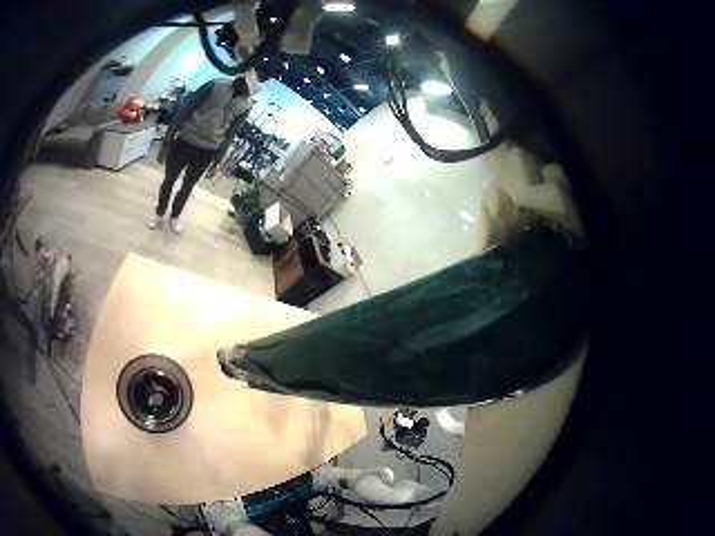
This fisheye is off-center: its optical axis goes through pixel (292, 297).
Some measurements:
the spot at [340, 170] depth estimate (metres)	1.86
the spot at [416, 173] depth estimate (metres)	1.30
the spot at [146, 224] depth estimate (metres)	1.21
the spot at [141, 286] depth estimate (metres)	0.42
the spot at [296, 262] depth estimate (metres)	1.85
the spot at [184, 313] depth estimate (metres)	0.49
